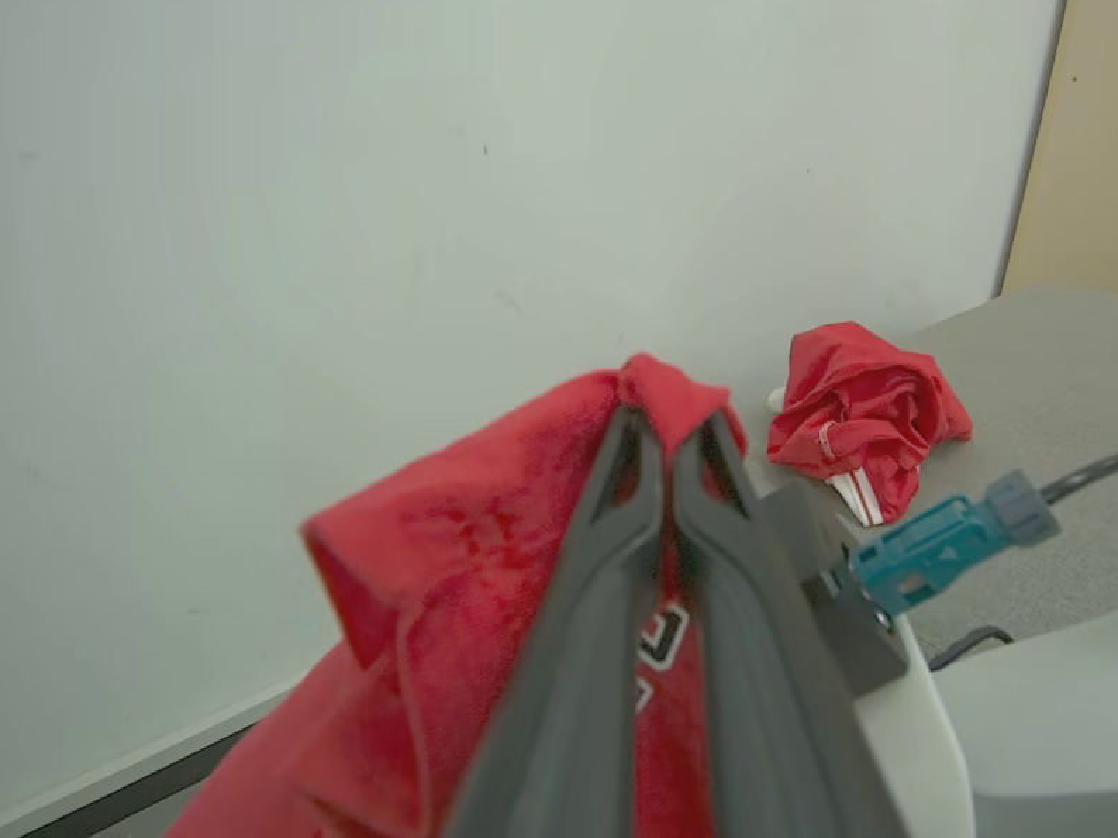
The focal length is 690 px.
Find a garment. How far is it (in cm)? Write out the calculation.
Position in the image: (870, 406)
Edge pixels: (789, 365), (923, 458)
Apparent span = sqrt((923 - 789)**2 + (458 - 365)**2) = 163 px
Real span ~ 14.5 cm
Distance = focal length * real span / apparent span = 690 * 14.5 / 163 = 61.4 cm
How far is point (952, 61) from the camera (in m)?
1.267
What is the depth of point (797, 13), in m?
0.945
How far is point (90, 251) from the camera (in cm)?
50.7
